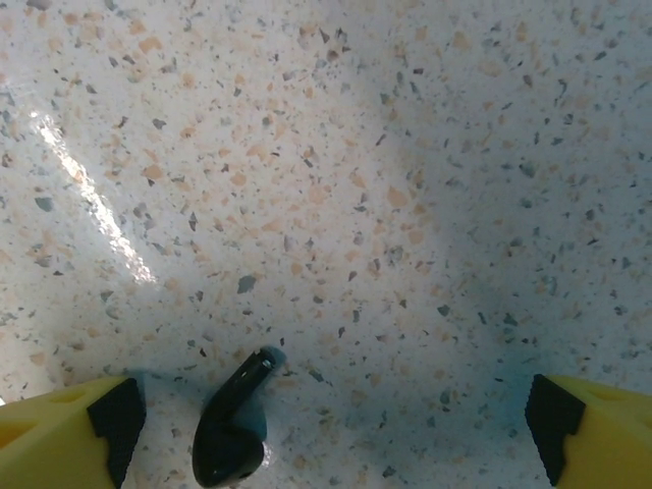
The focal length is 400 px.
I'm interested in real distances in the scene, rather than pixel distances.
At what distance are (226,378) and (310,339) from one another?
0.073 feet

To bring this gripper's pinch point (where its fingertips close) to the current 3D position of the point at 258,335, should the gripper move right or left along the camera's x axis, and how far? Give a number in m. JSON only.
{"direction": "left", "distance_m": 0.018}

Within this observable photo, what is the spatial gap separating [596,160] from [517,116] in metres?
0.023

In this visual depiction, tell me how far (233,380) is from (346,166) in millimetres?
57

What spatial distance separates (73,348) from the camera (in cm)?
9.2

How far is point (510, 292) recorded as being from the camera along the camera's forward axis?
0.100 m

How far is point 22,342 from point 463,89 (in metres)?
0.117

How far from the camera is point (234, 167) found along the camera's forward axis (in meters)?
0.090

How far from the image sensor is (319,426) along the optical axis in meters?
0.100

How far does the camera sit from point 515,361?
10.2 cm

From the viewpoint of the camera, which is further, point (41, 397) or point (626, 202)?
point (626, 202)

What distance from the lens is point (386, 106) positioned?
0.299 ft

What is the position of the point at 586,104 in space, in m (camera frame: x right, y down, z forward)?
(0.062, -0.035, 0.095)

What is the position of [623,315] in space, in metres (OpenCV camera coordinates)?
(0.077, 0.017, 0.103)

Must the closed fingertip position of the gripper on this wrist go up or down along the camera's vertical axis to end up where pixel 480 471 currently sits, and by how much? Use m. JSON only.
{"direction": "down", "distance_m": 0.025}

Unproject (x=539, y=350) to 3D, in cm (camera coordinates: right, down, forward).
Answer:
(5.5, 2.6, 10.2)

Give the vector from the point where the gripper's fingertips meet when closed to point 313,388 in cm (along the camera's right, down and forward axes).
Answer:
(-0.5, 0.0, 0.5)

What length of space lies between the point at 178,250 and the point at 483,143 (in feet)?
0.247

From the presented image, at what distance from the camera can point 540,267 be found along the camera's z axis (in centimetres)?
9.9

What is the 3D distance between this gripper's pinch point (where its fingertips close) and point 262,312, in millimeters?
26

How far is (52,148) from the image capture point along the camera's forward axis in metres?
0.086

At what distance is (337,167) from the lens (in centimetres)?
9.2

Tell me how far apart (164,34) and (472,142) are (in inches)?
2.87
